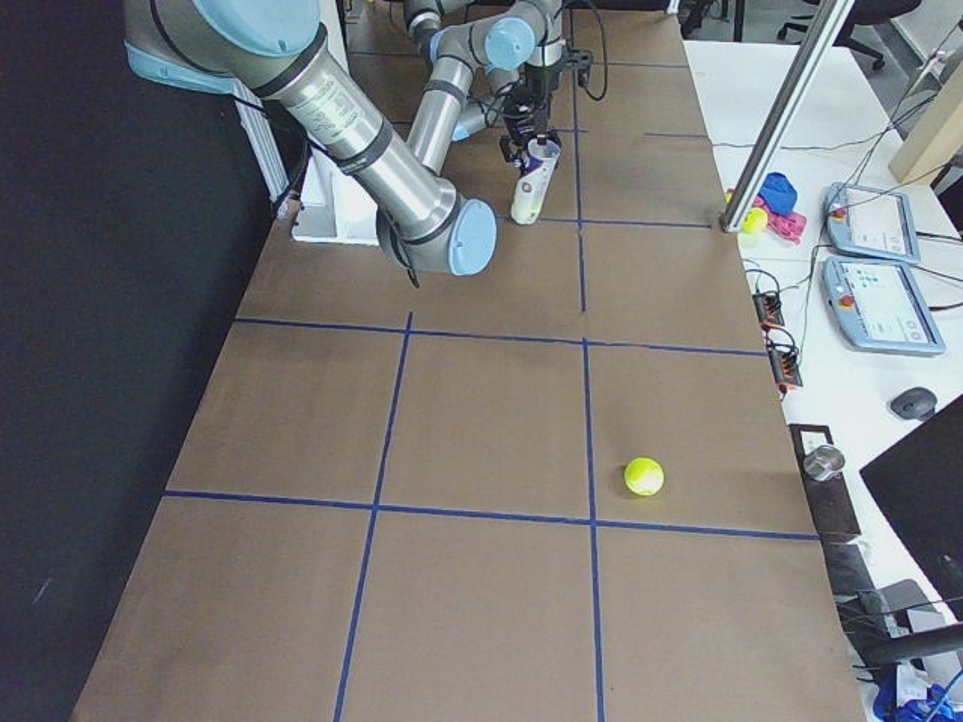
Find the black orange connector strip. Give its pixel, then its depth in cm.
(784, 361), 128.8 cm
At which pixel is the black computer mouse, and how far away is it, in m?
(912, 402), 1.242 m
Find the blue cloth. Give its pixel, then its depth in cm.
(778, 193), 166.9 cm
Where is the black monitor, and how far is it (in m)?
(917, 483), 0.886 m
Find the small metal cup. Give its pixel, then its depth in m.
(823, 462), 1.086 m
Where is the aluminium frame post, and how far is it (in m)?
(819, 38), 1.033 m
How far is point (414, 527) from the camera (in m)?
1.004
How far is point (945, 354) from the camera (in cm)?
134.3
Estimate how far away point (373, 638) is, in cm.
90.2
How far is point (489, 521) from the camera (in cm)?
100.9
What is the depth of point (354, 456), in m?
1.084
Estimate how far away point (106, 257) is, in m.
0.941
